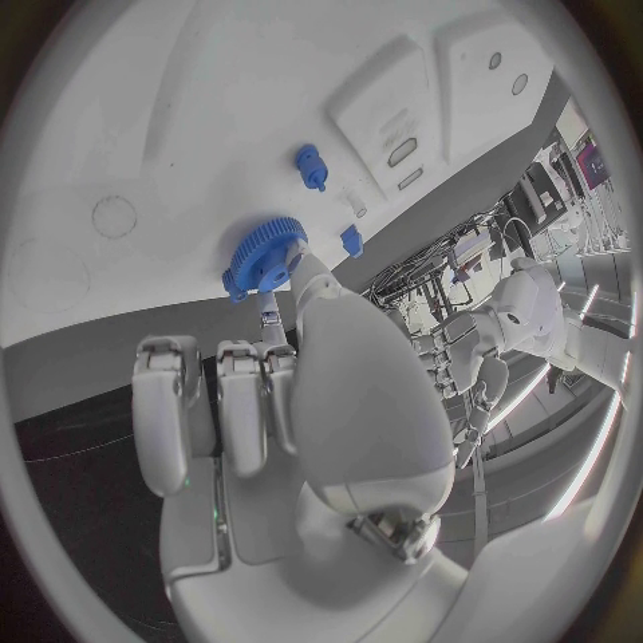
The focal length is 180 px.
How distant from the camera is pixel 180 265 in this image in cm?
10.2

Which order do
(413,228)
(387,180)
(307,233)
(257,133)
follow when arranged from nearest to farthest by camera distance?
(257,133) < (387,180) < (307,233) < (413,228)

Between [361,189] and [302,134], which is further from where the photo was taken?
[361,189]

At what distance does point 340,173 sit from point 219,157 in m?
0.078

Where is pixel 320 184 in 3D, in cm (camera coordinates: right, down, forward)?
(0.2, -5.7, 8.3)

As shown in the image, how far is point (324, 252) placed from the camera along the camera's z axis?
20.5 cm

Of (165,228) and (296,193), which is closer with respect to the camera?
(165,228)

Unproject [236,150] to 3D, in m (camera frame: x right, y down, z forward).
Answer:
(-0.036, -0.062, 0.063)

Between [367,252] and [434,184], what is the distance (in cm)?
14.3

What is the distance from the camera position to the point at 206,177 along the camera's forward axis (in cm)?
6.5

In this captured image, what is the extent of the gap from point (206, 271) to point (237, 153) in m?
0.084

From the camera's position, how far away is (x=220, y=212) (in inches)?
3.46

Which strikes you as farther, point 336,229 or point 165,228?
point 336,229

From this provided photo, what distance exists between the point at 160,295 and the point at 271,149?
4.78 inches

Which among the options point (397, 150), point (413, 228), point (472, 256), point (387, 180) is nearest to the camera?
point (397, 150)

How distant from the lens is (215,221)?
91mm

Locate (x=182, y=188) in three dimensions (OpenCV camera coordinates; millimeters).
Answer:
(-62, -50, 62)

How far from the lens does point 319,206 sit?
0.129 metres

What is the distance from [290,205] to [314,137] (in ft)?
0.145

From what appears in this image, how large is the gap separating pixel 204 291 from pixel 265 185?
0.329 feet

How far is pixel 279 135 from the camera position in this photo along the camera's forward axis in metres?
0.067

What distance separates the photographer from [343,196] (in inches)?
5.07

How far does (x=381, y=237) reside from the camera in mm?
254
